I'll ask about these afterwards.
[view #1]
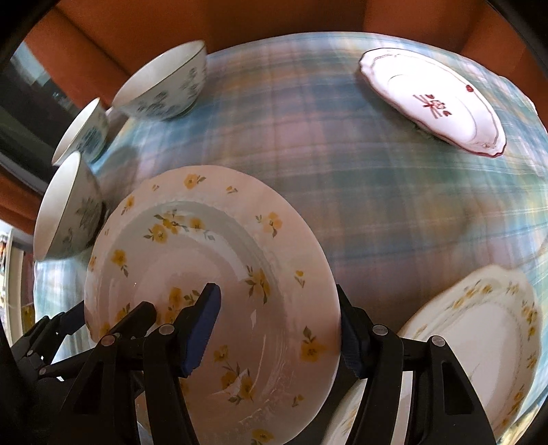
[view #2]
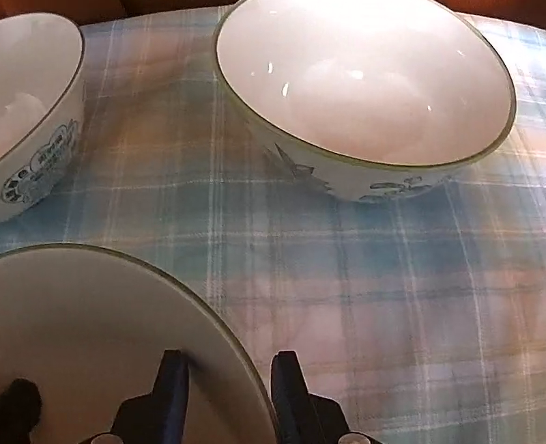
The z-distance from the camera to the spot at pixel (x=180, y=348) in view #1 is 0.065 m.
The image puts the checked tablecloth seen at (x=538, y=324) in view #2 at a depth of 0.168 m.
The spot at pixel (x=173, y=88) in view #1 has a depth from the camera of 0.146 m.
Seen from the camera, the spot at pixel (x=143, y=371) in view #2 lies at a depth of 0.112 m.
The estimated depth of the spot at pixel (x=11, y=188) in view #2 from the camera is 0.139 m.
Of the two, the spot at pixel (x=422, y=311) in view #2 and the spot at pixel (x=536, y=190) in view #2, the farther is the spot at pixel (x=536, y=190) in view #2.
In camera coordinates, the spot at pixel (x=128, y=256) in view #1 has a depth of 0.136 m.
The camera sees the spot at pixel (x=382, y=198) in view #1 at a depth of 0.134 m.
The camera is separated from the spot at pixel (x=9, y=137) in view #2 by 0.187 m.
